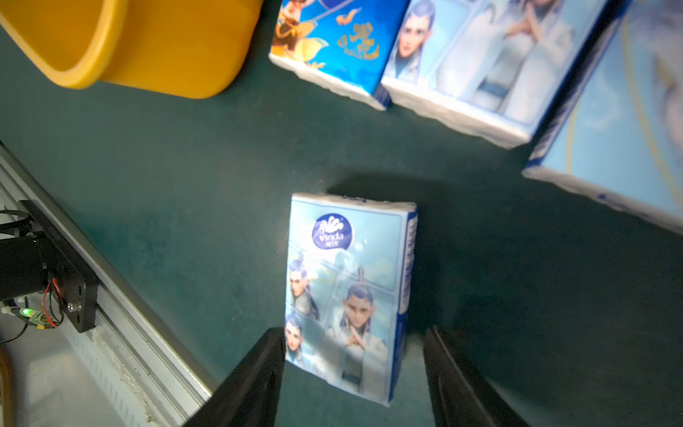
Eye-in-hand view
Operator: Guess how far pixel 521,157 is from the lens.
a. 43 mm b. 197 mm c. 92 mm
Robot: c.
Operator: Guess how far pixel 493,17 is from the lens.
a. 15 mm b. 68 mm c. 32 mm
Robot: b.
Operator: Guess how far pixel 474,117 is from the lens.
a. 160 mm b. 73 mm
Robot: b.
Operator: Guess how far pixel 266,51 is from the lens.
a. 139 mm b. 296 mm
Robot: a.
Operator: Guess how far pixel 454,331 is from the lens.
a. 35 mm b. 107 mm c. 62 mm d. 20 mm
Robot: b.
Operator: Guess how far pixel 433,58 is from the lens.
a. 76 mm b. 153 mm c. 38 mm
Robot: a.
